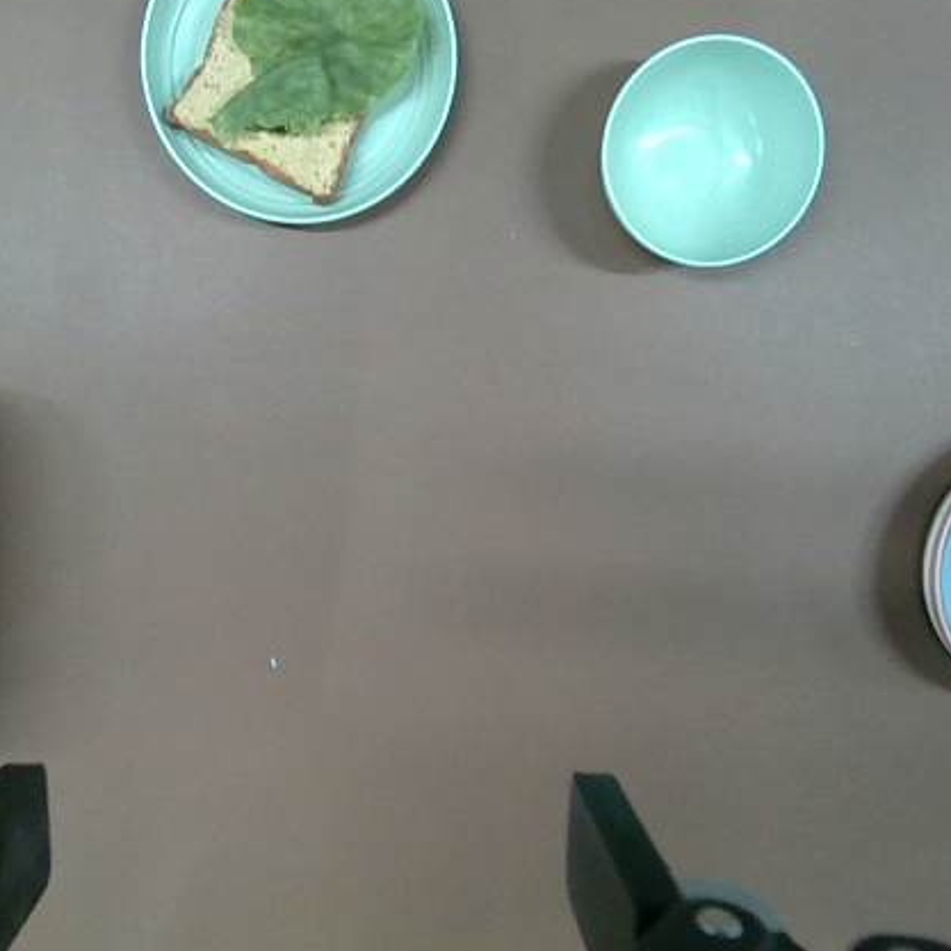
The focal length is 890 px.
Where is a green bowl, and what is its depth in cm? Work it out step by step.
Position in the image: (714, 124)
Endpoints: (617, 102), (811, 199)
Apparent span = √((811 − 617)² + (199 − 102)²) = 217 px
True span ≈ 13.4 cm
Distance = focal length × true span ÷ apparent span = 890 × 13.4 ÷ 217 = 55.0 cm
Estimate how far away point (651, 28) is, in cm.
56.6
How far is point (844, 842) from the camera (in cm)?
64.9
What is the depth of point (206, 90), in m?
0.553
